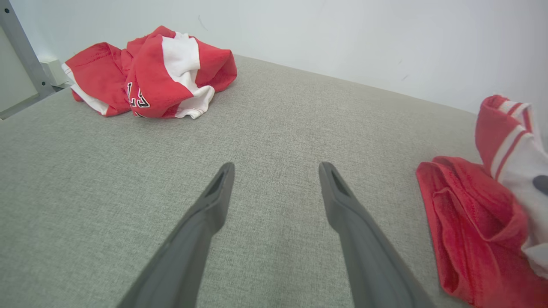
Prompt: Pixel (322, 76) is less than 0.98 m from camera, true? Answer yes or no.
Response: yes

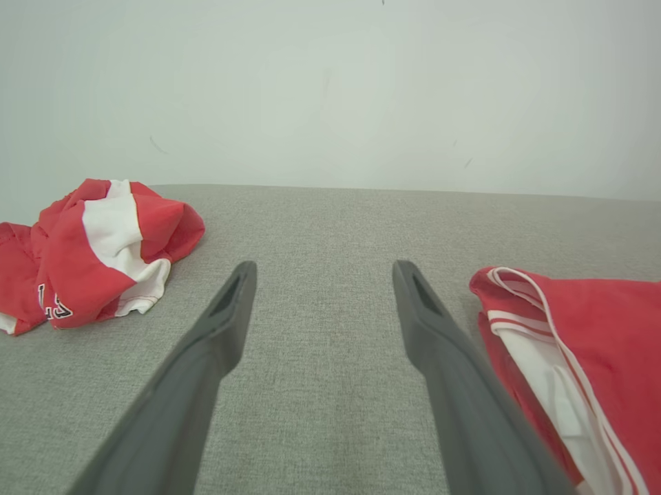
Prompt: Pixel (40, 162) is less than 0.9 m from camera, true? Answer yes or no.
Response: yes

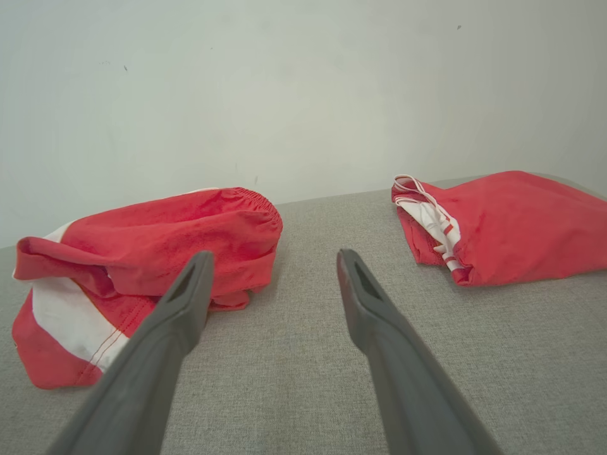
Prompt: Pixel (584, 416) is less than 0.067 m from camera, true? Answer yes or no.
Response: no

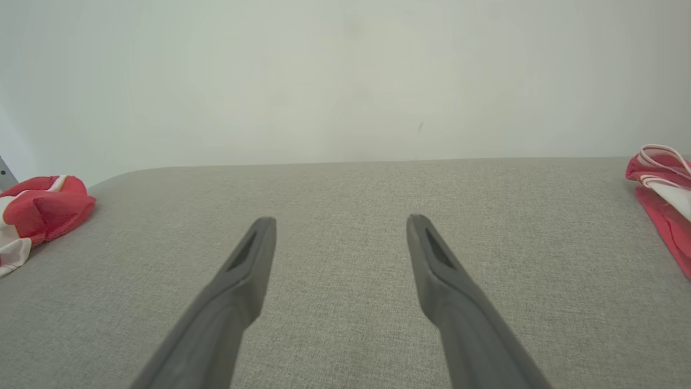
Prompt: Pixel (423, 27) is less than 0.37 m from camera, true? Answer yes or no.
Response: no

